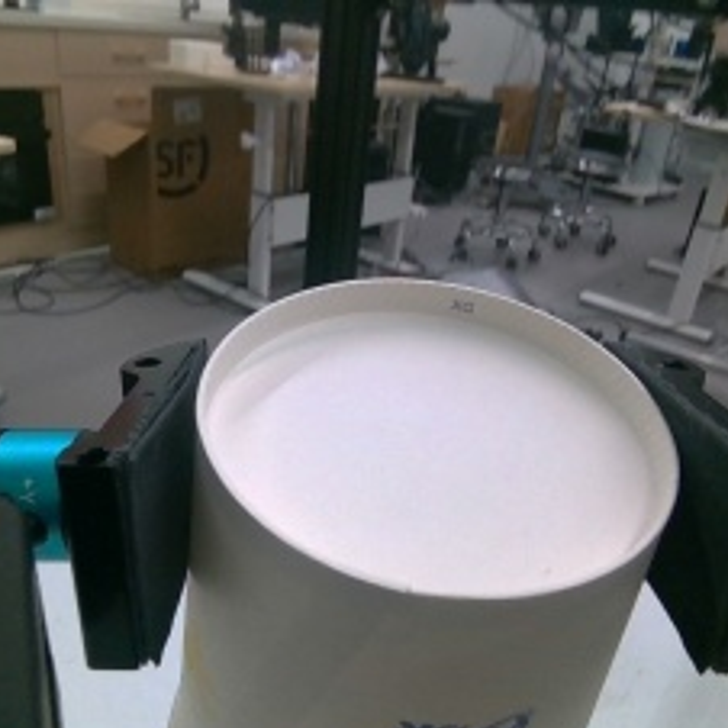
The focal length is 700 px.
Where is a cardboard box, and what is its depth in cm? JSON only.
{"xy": [178, 159], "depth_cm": 240.0}
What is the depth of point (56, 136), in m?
2.522
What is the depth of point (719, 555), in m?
0.079
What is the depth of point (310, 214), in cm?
137.3
